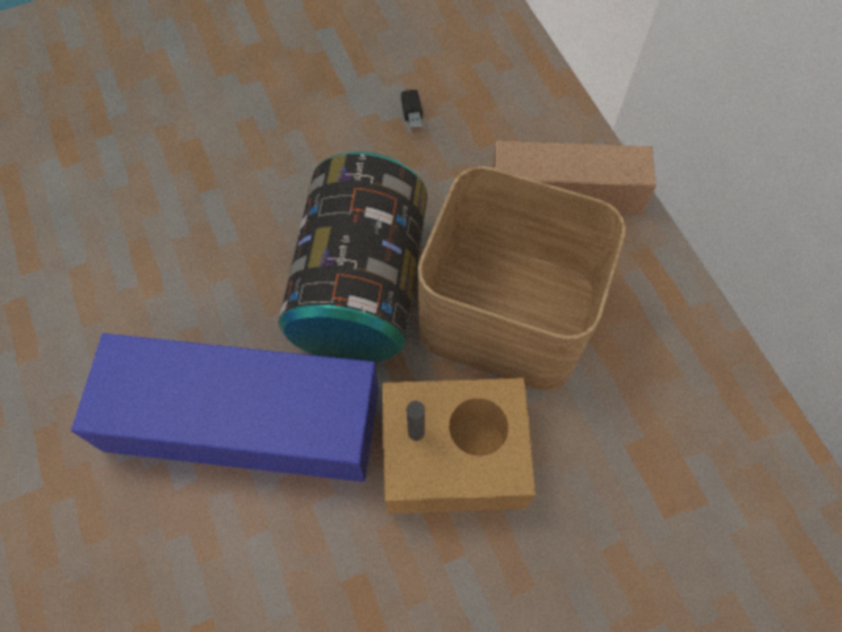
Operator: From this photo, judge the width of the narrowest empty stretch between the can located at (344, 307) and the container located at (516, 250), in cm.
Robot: 0.4
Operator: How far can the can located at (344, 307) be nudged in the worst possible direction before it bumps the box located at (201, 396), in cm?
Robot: 1.3
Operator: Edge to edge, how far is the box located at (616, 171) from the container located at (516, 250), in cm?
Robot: 2.5
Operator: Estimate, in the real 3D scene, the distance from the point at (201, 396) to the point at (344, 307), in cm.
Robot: 9.3
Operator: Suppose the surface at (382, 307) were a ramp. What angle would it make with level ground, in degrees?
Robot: 41
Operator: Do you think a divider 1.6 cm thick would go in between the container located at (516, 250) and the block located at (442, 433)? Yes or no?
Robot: No.
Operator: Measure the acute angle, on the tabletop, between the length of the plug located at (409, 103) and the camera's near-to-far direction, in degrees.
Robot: 9
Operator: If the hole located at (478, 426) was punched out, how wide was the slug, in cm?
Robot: 3.3
